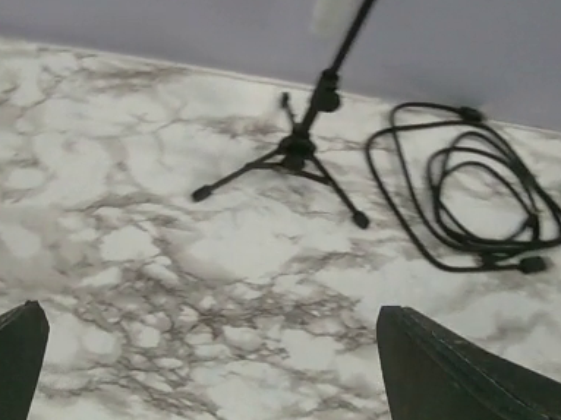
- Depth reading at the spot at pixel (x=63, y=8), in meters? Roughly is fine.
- 0.64 m
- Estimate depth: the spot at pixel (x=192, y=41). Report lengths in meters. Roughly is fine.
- 0.69 m
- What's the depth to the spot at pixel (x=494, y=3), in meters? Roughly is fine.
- 0.67 m
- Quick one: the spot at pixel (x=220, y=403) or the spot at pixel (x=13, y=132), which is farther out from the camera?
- The spot at pixel (x=13, y=132)
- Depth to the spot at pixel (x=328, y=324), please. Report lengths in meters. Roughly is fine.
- 0.58 m
